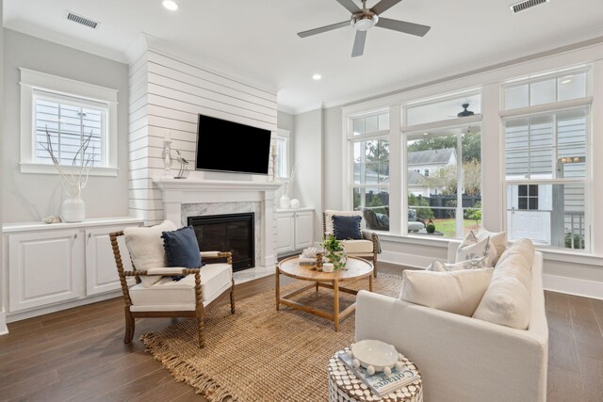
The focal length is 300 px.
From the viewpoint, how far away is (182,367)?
2.07m

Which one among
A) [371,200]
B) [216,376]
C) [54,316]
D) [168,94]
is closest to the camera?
[216,376]

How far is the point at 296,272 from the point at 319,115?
3.94 m

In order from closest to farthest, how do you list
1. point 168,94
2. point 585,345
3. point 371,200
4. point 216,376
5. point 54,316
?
point 216,376 < point 585,345 < point 54,316 < point 168,94 < point 371,200

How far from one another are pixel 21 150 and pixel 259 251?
3070 millimetres

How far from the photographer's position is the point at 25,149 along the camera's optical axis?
315 centimetres

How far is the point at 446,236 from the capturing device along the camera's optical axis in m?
4.69

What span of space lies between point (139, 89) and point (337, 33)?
2449 millimetres

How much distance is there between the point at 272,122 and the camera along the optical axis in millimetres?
4871

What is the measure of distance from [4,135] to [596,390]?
534 centimetres

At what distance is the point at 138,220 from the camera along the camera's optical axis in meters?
3.51

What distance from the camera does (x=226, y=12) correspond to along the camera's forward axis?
297 cm

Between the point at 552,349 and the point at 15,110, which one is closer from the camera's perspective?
the point at 552,349

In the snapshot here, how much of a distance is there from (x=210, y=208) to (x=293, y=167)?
2672 mm

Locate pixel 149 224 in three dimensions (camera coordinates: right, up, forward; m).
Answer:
(-1.79, -0.28, 3.50)

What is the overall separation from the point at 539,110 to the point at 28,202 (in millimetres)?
6046

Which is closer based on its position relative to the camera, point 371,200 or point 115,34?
point 115,34

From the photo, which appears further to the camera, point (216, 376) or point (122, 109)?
point (122, 109)

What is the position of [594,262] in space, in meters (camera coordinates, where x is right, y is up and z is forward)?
(3.36, -0.70, 3.40)

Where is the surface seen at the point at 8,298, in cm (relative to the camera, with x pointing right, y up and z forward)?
(-270, -91, 275)

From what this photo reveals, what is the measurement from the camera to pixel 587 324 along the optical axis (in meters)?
2.72

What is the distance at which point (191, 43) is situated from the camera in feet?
11.7

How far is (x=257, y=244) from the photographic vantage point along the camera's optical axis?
4.65m
